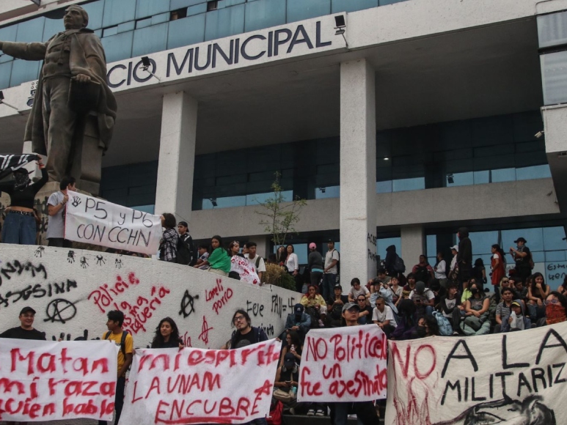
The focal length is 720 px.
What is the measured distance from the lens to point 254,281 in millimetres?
12904

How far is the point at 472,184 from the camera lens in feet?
72.4

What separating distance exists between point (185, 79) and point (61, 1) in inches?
323

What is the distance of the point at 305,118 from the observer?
23635mm

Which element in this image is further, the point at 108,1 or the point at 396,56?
the point at 108,1

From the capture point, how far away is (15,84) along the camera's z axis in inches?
947

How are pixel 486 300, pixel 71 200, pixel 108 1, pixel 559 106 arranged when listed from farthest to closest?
pixel 108 1 > pixel 559 106 > pixel 486 300 > pixel 71 200

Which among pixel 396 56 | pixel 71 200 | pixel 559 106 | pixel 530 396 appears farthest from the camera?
pixel 396 56

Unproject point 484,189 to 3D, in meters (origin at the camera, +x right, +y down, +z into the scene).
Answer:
(6.00, -0.69, 21.54)

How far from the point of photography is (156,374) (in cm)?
760

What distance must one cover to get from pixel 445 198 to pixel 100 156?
44.2 ft

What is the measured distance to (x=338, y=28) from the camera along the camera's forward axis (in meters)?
18.5

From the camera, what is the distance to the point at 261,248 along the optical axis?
79.4ft

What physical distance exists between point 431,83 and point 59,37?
495 inches

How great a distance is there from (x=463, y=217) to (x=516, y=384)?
48.9 ft

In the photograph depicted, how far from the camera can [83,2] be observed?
78.8 feet

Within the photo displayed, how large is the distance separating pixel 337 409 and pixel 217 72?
1373 centimetres

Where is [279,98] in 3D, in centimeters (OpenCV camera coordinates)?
(-13, -346, 2192)

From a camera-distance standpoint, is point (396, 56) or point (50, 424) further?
point (396, 56)

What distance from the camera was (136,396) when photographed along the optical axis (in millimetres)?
7511

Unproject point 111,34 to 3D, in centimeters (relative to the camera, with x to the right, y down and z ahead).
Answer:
(-533, -553, 2252)

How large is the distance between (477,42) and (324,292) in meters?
7.43
